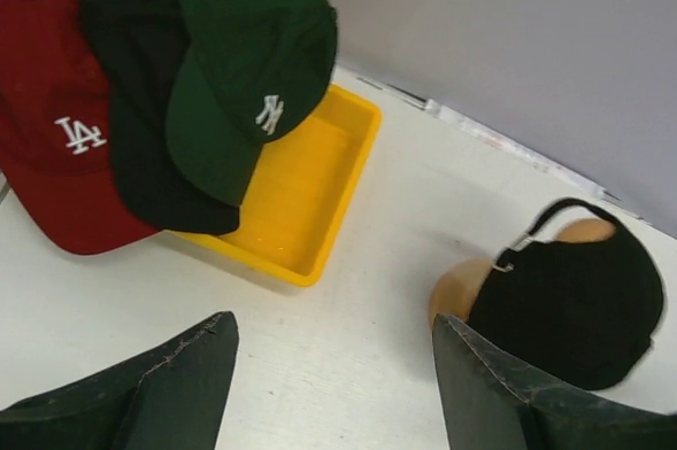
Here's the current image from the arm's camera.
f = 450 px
Q: Of the two sideways gaps around the red hat @ column 48, row 82, is the gap to the left border the larger one?
a. yes
b. no
A: b. no
Q: To give the green cap @ column 255, row 74 more sideways clearance from the red hat @ column 48, row 82, which way should the green cap @ column 255, row 74 be slid in the image, left or right?
a. left
b. right
A: b. right
Q: From the camera's viewpoint, should the green cap @ column 255, row 74 be moved right or left to close the sideways gap to the black hat @ column 574, row 309?
a. left
b. right
A: b. right
Q: Zoomed in at the bottom of this image and scrolling up, which of the black hat @ column 574, row 309 or the green cap @ column 255, row 74 comes into view first?
a. the black hat
b. the green cap
A: a. the black hat
Q: Does a band rising from the image's bottom edge touch the green cap @ column 255, row 74 before it touches the black hat @ column 574, row 309?
a. no
b. yes
A: a. no
